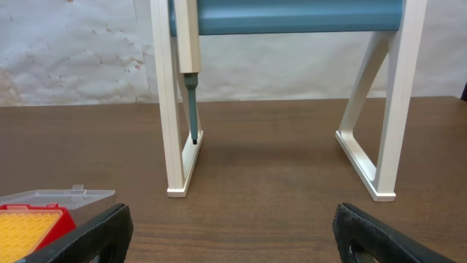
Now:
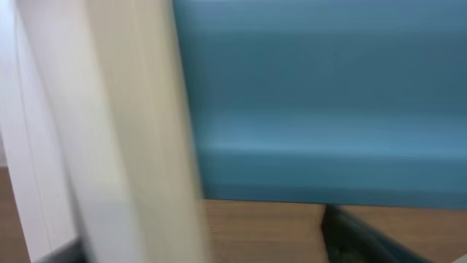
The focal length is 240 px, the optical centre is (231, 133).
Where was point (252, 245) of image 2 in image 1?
[238, 129]
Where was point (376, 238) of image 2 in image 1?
on the gripper
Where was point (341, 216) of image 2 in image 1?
on the gripper
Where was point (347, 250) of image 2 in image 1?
on the gripper
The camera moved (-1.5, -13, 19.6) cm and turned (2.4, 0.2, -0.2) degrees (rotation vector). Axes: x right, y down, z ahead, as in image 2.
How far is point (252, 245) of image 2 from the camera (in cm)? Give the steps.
Same point in image 1: (238, 129)
Lens distortion: small
Corrected for the turn = (238, 129) rotated by (-2.4, -0.2, 0.2) degrees = (237, 139)
Parallax in y = 139 - 245 = -106 px
Pixels from centre = 139 - 133 = 6 px
Depth = (focal length * move down - pixels from centre * move ahead) / parallax = (240 * (-13) - 6 * 19.6) / (-106) = (-3120 - 117.6) / (-106) = -3237.6 / (-106) = 30.5 cm
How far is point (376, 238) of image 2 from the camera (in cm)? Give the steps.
Same point in image 1: it moves with the camera, so can't triangulate
Depth: about 7.1 cm
